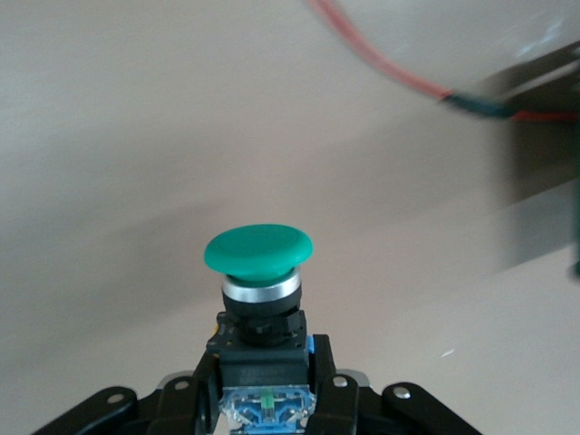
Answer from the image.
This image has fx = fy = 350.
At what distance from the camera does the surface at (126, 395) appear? 10.9 cm
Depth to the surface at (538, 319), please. 38.1 cm
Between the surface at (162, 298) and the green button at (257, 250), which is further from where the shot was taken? the surface at (162, 298)
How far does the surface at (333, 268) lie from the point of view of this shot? 30.9 cm
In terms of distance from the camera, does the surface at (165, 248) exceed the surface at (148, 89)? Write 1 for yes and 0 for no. 1
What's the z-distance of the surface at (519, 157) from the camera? 29.4 cm
